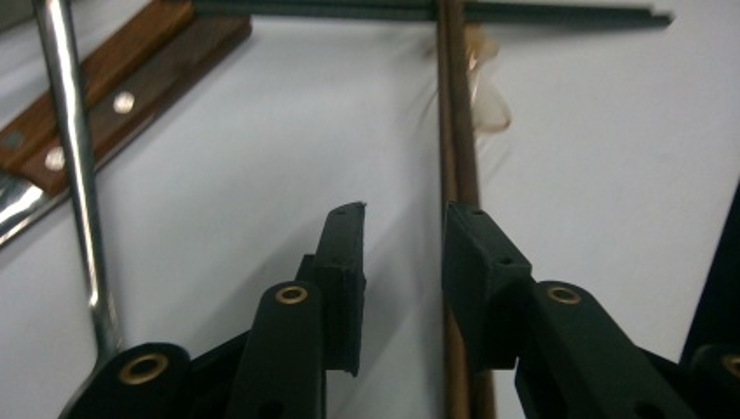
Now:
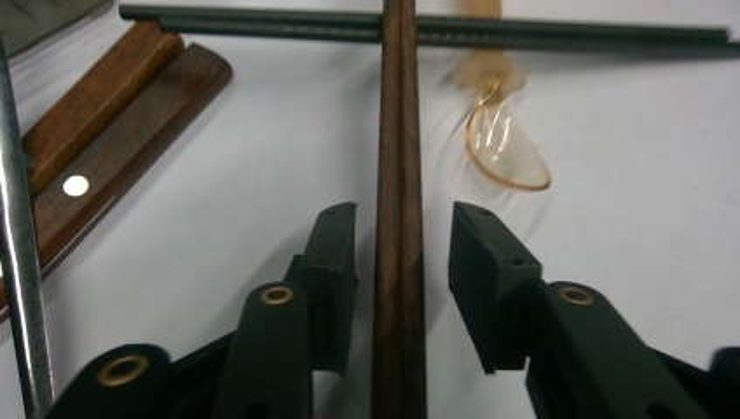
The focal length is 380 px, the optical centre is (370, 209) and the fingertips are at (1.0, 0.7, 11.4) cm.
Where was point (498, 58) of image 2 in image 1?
[474, 30]
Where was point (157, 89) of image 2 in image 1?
[190, 35]
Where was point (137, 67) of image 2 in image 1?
[174, 16]
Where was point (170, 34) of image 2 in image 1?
out of view
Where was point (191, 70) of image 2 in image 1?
[219, 22]
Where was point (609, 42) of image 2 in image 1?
[562, 14]
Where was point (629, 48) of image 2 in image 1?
[577, 19]
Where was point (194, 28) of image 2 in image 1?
out of view
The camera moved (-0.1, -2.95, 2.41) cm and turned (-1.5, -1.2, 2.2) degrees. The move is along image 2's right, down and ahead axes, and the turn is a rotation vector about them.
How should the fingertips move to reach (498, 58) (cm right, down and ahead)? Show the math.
In image 1: (474, 30)
Lens distortion: small
Corrected for the turn = (474, 30) rotated by (1.5, 1.2, -2.2) degrees = (477, 12)
Disparity in y = 12 - 58 = -46 px
Pixels from centre = 12 - 209 = -197 px
Depth = (focal length · move down - pixels from centre · move ahead) / disparity = (380 · (-2.95) - (-197) · 2.41) / (-46) = (-1121 - (-474.77)) / (-46) = -646.23 / (-46) = 14.0 cm
Right of the camera = (x - centre x) · depth / focal length = (498 - 370) · 14.0 / 380 = 4.7 cm
Down from the camera = (y - centre y) · depth / focal length = (58 - 209) · 14.0 / 380 = -5.6 cm
Offset = (right, down, depth) - fingertips = (4.7, -5.6, 14.0) - (1.0, 0.7, 11.4) = (3.7, -6.3, 2.6) cm
Between the fingers? no
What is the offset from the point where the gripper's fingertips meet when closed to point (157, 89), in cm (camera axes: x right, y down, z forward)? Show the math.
In image 1: (190, 35)
Lens distortion: small
Corrected for the turn = (190, 35) rotated by (1.5, 1.2, -2.2) degrees = (191, 32)
Disparity in y = 32 - 89 = -57 px
Pixels from centre = 32 - 209 = -177 px
Depth = (focal length · move down - pixels from centre · move ahead) / disparity = (380 · (-2.95) - (-177) · 2.41) / (-57) = (-1121 - (-426.57)) / (-57) = -694.43 / (-57) = 12.2 cm
Right of the camera = (x - centre x) · depth / focal length = (157 - 370) · 12.2 / 380 = -6.8 cm
Down from the camera = (y - centre y) · depth / focal length = (89 - 209) · 12.2 / 380 = -3.9 cm
Offset = (right, down, depth) - fingertips = (-6.8, -3.9, 12.2) - (1.0, 0.7, 11.4) = (-7.8, -4.6, 0.8) cm
Between the fingers? no
